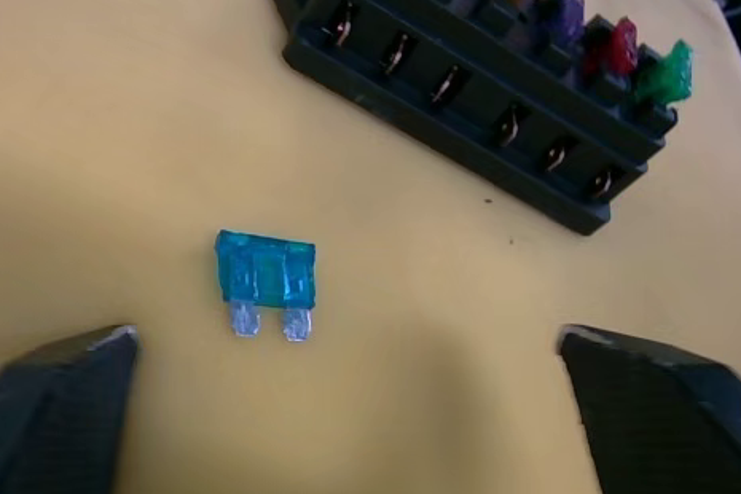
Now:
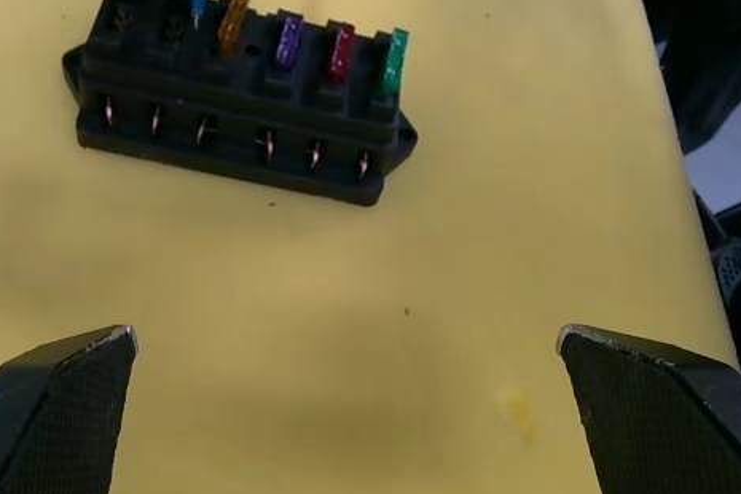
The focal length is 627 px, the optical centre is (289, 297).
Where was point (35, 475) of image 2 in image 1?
on the gripper
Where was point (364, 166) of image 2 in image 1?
[605, 184]
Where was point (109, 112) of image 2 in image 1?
[345, 28]
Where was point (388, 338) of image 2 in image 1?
hidden
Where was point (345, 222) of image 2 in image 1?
[555, 244]
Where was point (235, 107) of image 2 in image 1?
[496, 69]
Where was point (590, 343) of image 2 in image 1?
on the gripper
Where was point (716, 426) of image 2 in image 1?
on the gripper
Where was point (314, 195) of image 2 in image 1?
[530, 204]
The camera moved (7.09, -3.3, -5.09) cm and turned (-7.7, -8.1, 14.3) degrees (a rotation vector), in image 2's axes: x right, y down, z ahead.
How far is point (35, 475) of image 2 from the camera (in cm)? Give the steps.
Same point in image 1: it moves with the camera, so can't triangulate
Depth ≈ 6.6 cm
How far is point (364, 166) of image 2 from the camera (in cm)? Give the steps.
Same point in image 1: (605, 184)
Lens distortion: small
Without the rotation = (605, 184) rotated by (7.7, 8.1, -14.3) degrees = (687, -17)
Parallax in x = 687 - 364 = 323 px
Pixels from centre = 687 - 289 = 398 px
Depth = (focal length · move right - pixels from centre · move ahead) / parallax = (627 · 7.09 - 398 · (-5.09)) / 323 = (4445.43 - (-2025.82)) / 323 = 6471.25 / 323 = 20.0 cm
